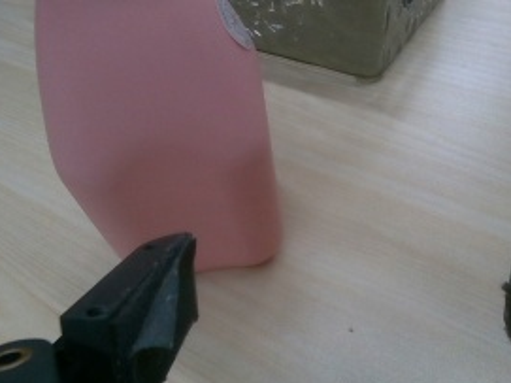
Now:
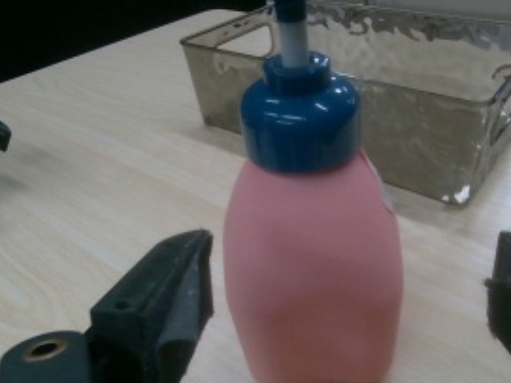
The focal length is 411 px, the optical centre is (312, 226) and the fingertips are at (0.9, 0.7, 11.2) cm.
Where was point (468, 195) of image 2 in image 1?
[381, 64]
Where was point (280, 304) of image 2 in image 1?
[114, 164]
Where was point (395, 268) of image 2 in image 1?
[254, 116]
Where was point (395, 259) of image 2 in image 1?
[253, 104]
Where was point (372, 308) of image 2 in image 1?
[229, 166]
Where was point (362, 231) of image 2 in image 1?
[199, 65]
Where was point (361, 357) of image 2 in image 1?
[237, 231]
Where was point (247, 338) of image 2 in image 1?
[96, 214]
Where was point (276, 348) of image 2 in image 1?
[131, 223]
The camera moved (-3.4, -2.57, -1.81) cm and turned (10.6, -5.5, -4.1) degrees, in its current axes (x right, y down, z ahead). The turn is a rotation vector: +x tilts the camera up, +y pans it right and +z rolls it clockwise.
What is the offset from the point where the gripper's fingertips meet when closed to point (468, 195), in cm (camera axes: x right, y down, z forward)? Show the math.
Same point in image 1: (381, 64)
Lens distortion: small
With the camera's turn undone = (381, 64) rotated by (-10.6, 5.5, 4.1) degrees = (426, 151)
Disparity in y = 151 - 195 = -44 px
Pixels from centre = 151 - 226 = -75 px
Depth = (focal length * move down - pixels from centre * move ahead) / disparity = (411 * (-2.57) - (-75) * (-1.81)) / (-44) = (-1056.27 - 135.75) / (-44) = -1192.02 / (-44) = 27.1 cm
Right of the camera = (x - centre x) * depth / focal length = (468 - 312) * 27.1 / 411 = 10.3 cm
Down from the camera = (y - centre y) * depth / focal length = (195 - 226) * 27.1 / 411 = -2.0 cm
From the fingertips = (right, down, depth) - fingertips = (10.3, -2.0, 27.1) - (0.9, 0.7, 11.2) = (9.4, -2.7, 15.9) cm
Between the fingers? no
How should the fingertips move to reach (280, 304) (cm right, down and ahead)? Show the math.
Same point in image 1: (114, 164)
Lens distortion: small
With the camera's turn undone = (114, 164) rotated by (-10.6, 5.5, 4.1) degrees = (165, 230)
Disparity in x = 165 - 280 = -115 px
Pixels from centre = 165 - 312 = -147 px
Depth = (focal length * move right - pixels from centre * move ahead) / disparity = (411 * (-3.4) - (-147) * (-1.81)) / (-115) = (-1397.4 - 266.07) / (-115) = -1663.47 / (-115) = 14.5 cm
Right of the camera = (x - centre x) * depth / focal length = (280 - 312) * 14.5 / 411 = -1.1 cm
Down from the camera = (y - centre y) * depth / focal length = (304 - 226) * 14.5 / 411 = 2.8 cm
From the fingertips = (right, down, depth) - fingertips = (-1.1, 2.8, 14.5) - (0.9, 0.7, 11.2) = (-2.0, 2.1, 3.3) cm
Between the fingers? no
